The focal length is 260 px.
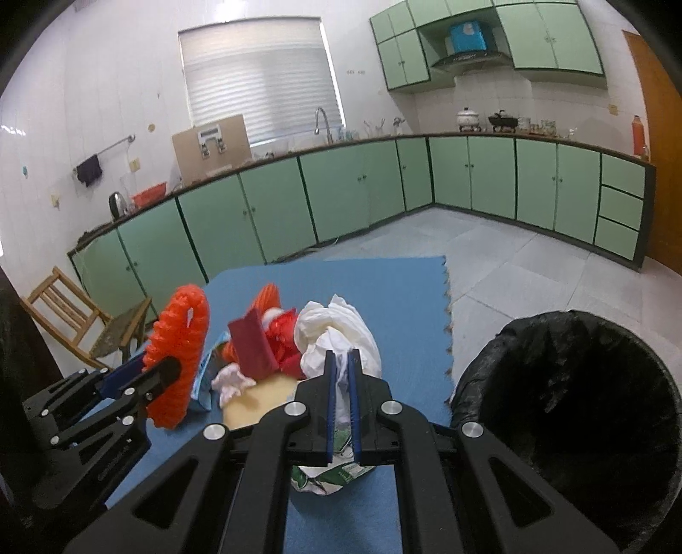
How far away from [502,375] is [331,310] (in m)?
0.23

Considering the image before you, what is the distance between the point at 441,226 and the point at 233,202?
5.355 ft

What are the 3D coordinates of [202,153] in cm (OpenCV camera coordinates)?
(-99.3, -98.2, 149.4)

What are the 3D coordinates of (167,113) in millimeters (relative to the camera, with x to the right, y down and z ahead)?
(-1427, -1449, 1412)

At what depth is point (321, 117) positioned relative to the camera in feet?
6.64

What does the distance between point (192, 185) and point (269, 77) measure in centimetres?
133.3

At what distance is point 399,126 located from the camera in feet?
8.28

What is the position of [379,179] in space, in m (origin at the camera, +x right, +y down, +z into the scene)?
(0.321, -0.946, 2.083)

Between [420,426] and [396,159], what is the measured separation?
2406 millimetres

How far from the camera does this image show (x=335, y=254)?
6.339 ft

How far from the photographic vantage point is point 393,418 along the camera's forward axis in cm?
7.3

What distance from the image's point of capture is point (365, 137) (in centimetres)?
241.9

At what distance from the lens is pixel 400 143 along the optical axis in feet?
6.76

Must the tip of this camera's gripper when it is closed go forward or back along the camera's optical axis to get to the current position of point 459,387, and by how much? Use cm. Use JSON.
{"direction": "forward", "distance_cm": 10.7}

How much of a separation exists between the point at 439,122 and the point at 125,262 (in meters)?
3.33

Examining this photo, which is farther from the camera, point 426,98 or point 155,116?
point 426,98

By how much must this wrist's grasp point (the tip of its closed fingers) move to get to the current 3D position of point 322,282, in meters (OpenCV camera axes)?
(-0.037, -0.051, 0.374)

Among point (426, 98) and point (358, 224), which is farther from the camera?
point (426, 98)

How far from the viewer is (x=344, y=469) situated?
0.16 m

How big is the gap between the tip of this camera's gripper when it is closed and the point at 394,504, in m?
0.15

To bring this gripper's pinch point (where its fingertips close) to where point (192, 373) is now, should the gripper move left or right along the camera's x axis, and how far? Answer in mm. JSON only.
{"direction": "left", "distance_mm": 98}

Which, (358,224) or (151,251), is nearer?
(151,251)

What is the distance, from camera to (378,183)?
2092 mm

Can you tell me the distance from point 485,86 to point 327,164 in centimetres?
190.5

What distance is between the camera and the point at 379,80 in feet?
7.33

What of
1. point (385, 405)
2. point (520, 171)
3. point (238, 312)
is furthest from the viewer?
point (520, 171)

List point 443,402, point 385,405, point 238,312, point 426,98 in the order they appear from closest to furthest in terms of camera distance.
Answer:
point 385,405, point 443,402, point 238,312, point 426,98
